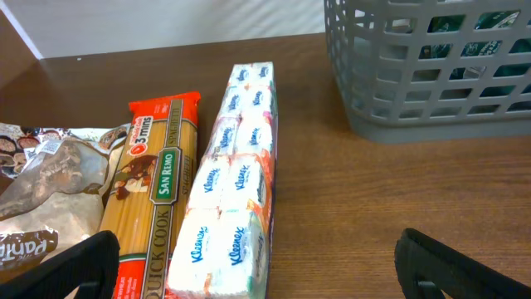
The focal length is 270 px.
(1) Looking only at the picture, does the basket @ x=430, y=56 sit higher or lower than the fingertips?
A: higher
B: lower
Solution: A
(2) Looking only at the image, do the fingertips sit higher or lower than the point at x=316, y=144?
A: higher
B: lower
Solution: B
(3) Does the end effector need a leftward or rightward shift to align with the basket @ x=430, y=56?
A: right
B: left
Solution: A
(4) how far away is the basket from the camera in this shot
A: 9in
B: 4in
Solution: A
